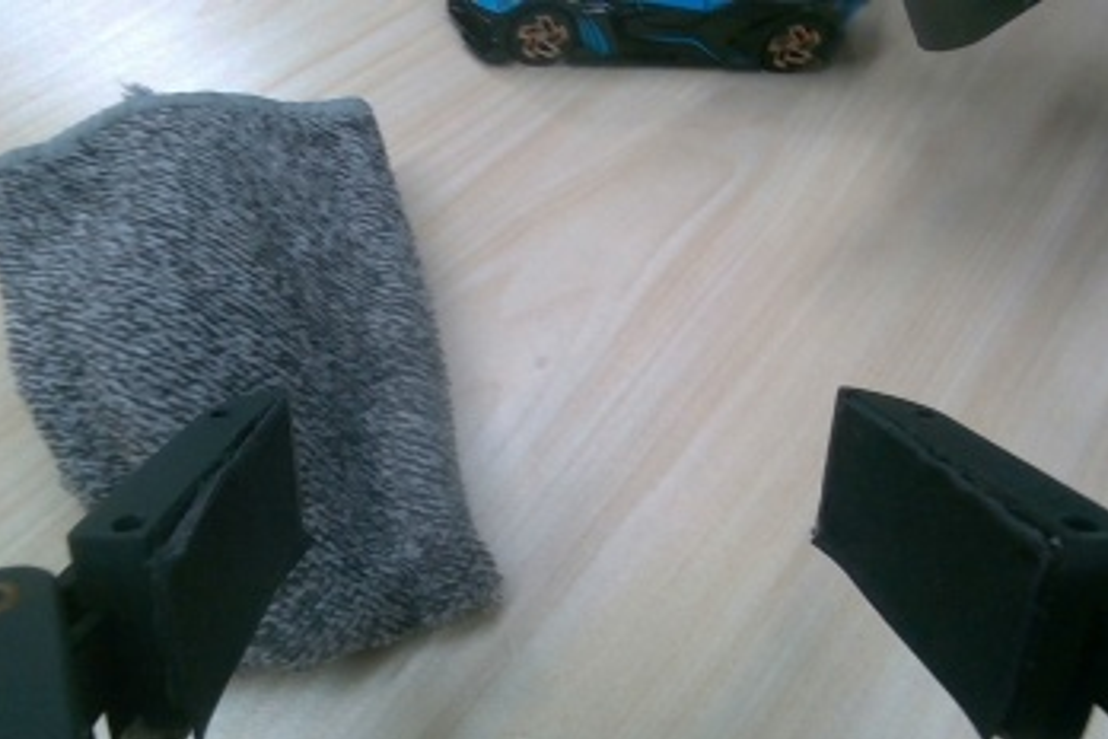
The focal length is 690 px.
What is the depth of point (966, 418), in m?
0.187
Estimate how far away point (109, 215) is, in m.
0.158
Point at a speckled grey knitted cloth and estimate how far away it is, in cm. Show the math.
Location: (192, 230)
Endpoints: (41, 429), (430, 319)
Apparent size = √((430 − 41)² + (429 − 319)²) = 404 px
Actual size ≈ 8.7 cm
Distance = focal length × actual size / apparent size = 690 × 8.7 / 404 = 14.9 cm
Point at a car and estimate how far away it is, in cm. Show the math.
Location: (778, 36)
Endpoints: (463, 36), (838, 36)
Apparent size = 838 − 463 = 375 px
Actual size ≈ 13.0 cm
Distance = focal length × actual size / apparent size = 690 × 13.0 / 375 = 23.9 cm
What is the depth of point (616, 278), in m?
0.204
